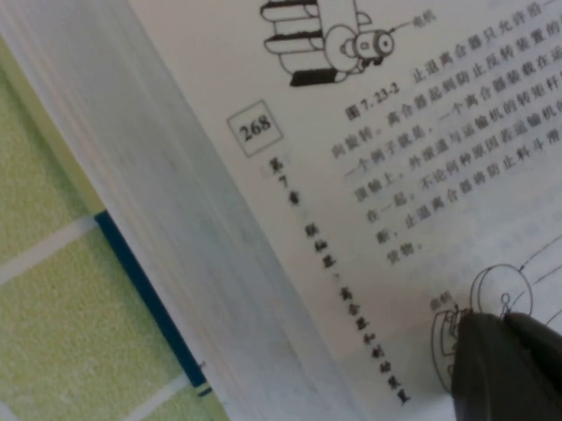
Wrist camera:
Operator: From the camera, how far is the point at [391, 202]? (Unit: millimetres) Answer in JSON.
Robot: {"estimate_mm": 127}
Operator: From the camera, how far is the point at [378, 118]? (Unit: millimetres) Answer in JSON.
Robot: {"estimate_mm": 125}
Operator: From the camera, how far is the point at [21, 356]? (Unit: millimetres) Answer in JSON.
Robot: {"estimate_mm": 124}
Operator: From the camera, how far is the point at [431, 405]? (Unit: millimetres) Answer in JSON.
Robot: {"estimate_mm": 130}
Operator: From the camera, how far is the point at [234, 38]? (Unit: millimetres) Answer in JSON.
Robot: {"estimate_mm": 122}
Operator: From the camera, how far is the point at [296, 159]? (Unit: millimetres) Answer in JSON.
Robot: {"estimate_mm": 124}
